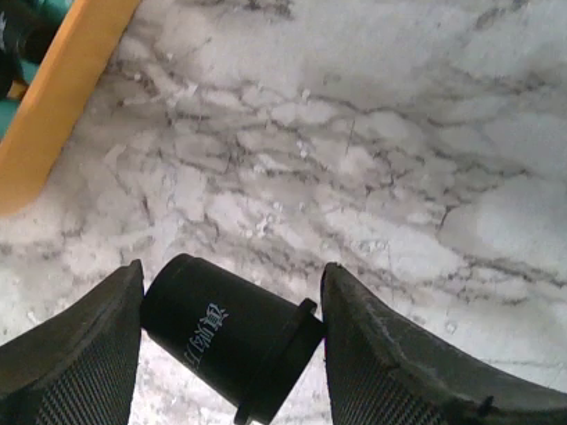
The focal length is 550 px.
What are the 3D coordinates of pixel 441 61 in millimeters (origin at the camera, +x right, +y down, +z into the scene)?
(83, -80, 294)

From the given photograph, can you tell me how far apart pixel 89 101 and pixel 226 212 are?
0.11 meters

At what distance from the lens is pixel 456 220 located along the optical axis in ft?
0.94

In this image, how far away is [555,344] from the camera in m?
0.27

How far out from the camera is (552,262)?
27.6 cm

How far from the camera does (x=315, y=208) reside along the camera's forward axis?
0.30 metres

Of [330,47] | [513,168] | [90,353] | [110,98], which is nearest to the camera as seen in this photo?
[90,353]

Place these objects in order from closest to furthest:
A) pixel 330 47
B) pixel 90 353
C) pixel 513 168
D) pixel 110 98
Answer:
pixel 90 353, pixel 513 168, pixel 330 47, pixel 110 98

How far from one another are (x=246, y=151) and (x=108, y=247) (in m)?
0.10

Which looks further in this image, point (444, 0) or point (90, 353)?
point (444, 0)

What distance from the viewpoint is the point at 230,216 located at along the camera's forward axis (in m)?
0.31

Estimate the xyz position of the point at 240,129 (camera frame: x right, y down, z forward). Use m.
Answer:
(-0.025, -0.047, 0.311)

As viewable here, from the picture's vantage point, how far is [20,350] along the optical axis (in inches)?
3.35

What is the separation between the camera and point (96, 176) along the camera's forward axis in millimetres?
324

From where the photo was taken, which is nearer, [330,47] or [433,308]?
[433,308]

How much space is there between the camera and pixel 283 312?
13.0cm

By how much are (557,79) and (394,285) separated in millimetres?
132

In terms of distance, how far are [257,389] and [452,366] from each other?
0.05m

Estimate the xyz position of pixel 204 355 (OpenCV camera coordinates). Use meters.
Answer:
(-0.019, 0.034, 0.130)

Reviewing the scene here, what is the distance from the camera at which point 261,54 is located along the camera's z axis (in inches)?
12.29

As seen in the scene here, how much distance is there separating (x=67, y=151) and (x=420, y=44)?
0.709ft

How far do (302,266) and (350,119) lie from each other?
0.08m

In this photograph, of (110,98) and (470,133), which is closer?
(470,133)
